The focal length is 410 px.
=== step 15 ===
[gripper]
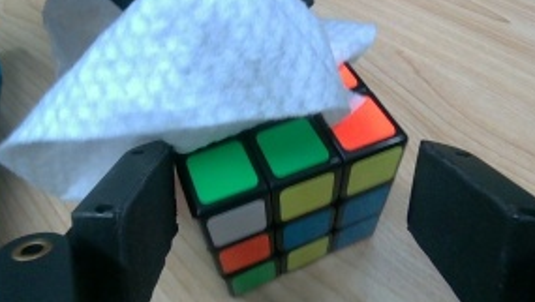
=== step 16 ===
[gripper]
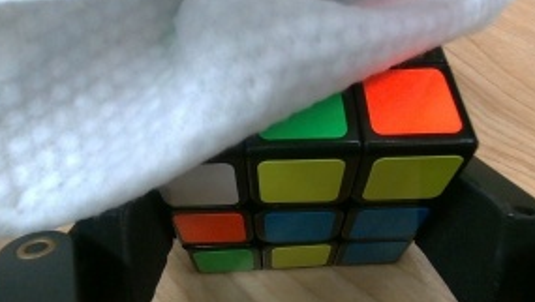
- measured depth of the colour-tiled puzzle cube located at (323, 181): 6.9 centimetres
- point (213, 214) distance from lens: 7.6 centimetres
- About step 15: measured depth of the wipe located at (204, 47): 8.4 centimetres
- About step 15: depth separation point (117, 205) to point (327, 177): 2.5 centimetres
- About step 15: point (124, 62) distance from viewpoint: 8.4 centimetres
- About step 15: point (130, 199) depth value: 6.5 centimetres
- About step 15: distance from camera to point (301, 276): 13.8 centimetres
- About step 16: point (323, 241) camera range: 8.5 centimetres
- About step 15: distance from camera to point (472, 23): 21.4 centimetres
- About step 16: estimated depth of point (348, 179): 6.9 centimetres
